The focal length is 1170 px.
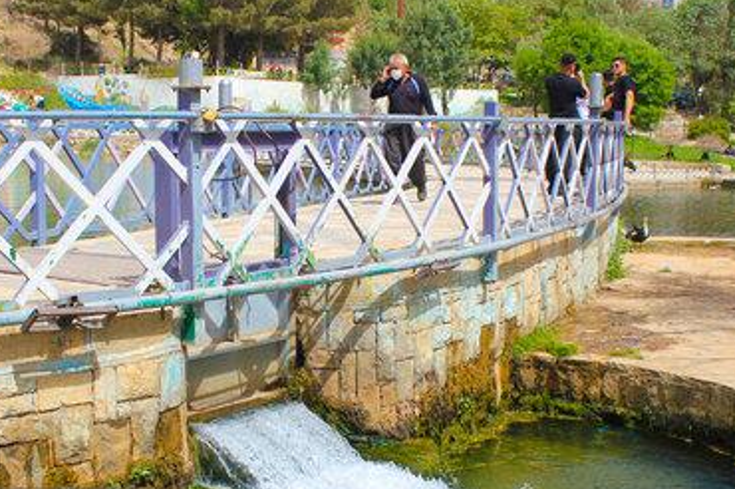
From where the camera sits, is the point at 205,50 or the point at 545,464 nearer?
the point at 545,464

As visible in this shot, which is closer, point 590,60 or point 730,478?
point 730,478

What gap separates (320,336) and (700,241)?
11207 millimetres

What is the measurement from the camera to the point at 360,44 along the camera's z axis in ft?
189

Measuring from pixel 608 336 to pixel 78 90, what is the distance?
5073cm

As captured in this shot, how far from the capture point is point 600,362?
10260mm

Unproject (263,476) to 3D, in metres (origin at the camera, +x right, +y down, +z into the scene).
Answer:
(-0.70, 1.55, 7.75)

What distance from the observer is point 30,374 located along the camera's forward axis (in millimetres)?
6259

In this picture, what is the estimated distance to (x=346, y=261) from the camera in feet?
26.8

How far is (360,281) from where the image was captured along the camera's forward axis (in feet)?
29.4

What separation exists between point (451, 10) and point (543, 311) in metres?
49.8

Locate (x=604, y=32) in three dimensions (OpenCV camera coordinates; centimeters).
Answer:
(1356, -1207, 6796)

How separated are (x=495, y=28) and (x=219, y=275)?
72.3m

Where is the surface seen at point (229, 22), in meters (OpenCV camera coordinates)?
(-6.78, -10.84, 57.70)

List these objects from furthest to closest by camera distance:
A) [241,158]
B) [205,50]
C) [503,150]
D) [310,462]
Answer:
[205,50] → [503,150] → [310,462] → [241,158]

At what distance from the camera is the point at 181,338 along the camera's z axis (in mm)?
7332

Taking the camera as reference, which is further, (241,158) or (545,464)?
(545,464)

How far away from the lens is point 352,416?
9.14 m

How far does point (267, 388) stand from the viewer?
886 cm

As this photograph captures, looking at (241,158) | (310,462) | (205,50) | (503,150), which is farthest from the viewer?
(205,50)

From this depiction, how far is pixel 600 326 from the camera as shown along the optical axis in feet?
38.3

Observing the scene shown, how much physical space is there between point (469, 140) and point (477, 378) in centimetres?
220

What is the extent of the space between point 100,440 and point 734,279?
33.2 feet
